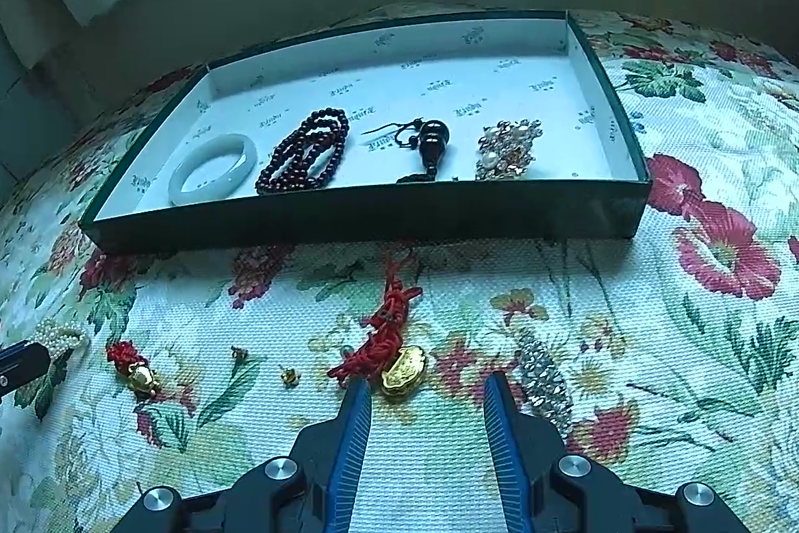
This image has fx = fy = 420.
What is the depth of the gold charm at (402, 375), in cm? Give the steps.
Real size ≈ 2.2 cm
Edge pixels: (386, 395), (423, 350)
Apparent size = √((423 - 386)² + (395 - 350)²) = 58 px
Distance from the camera = focal length × real size / apparent size = 420 × 2.2 / 58 = 15.9 cm
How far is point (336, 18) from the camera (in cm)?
47.3
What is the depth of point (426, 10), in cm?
40.3
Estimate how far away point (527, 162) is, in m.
0.20
